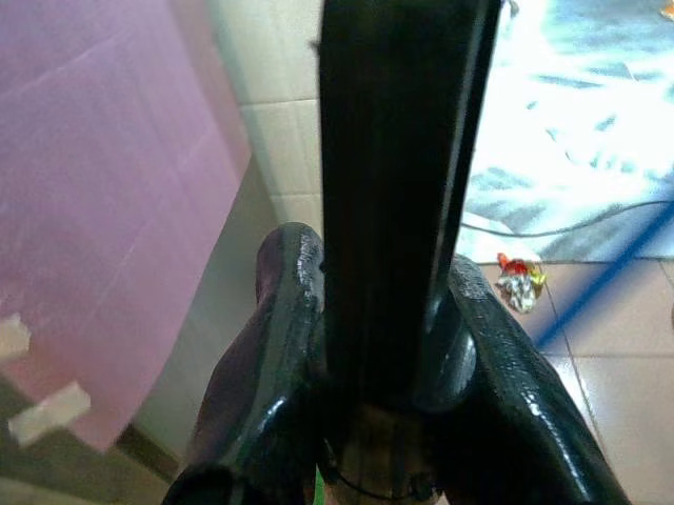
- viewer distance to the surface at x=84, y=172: 391 millimetres
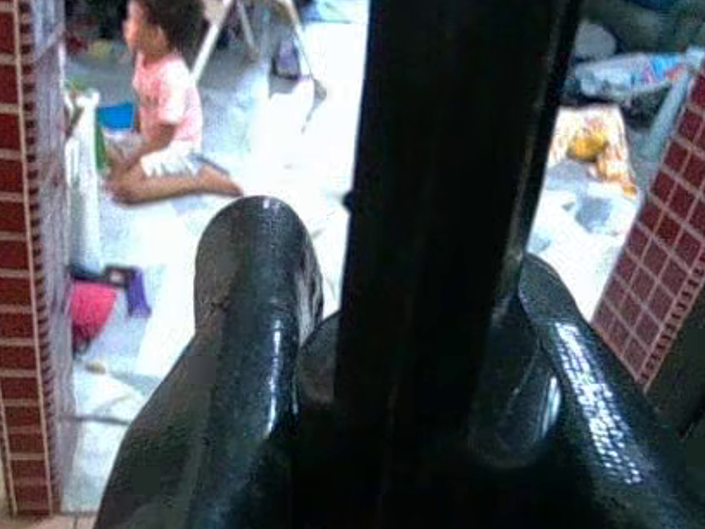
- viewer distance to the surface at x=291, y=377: 66 millimetres
